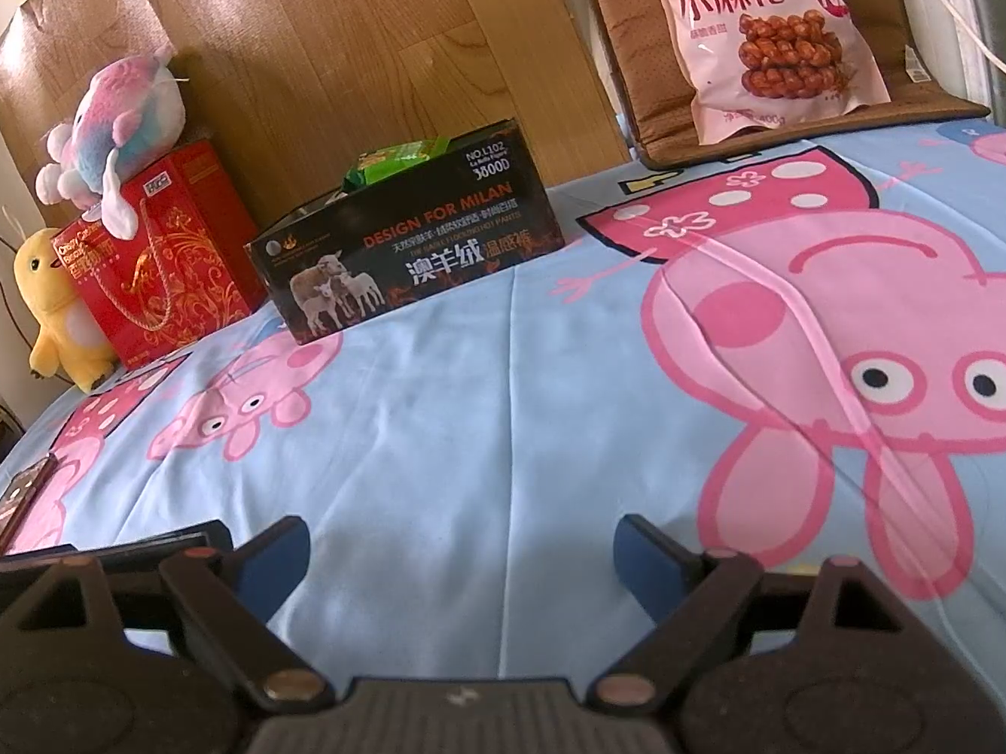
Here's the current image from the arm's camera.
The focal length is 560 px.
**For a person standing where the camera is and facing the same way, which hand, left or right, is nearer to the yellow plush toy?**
Left.

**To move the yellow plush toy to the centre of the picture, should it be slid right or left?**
Right.

